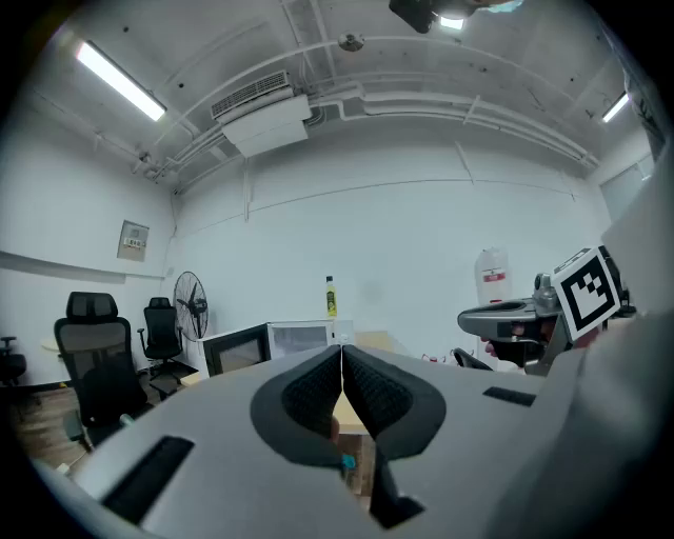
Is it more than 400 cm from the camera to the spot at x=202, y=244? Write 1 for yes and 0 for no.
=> 0
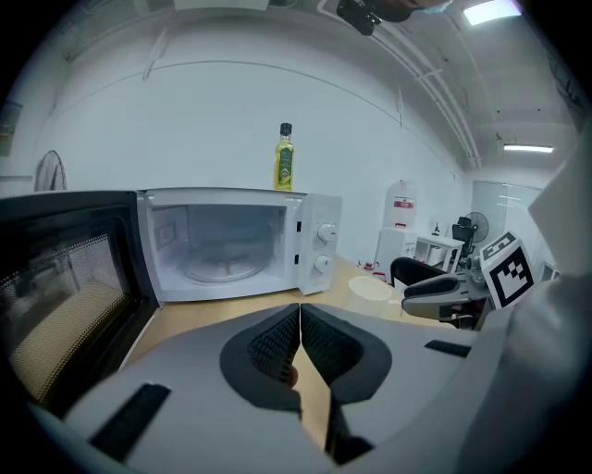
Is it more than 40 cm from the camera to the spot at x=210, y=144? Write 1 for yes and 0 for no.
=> 1
